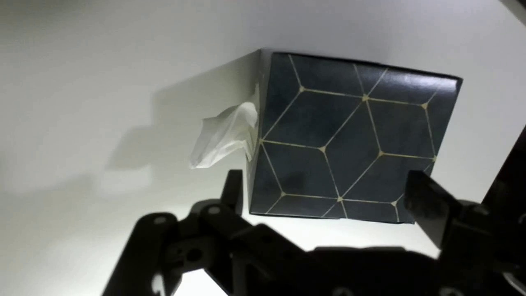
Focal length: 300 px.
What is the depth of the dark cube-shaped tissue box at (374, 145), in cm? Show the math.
True size ≈ 12.7 cm
Endpoints: (259, 131), (438, 154)
Size in the image = √((438 − 259)² + (154 − 131)²) = 180 px
Depth = focal length × true size ÷ size in the image = 300 × 12.7 ÷ 180 = 21.2 cm
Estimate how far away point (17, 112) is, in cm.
28.4
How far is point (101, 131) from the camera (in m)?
0.297
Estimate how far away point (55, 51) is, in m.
0.270
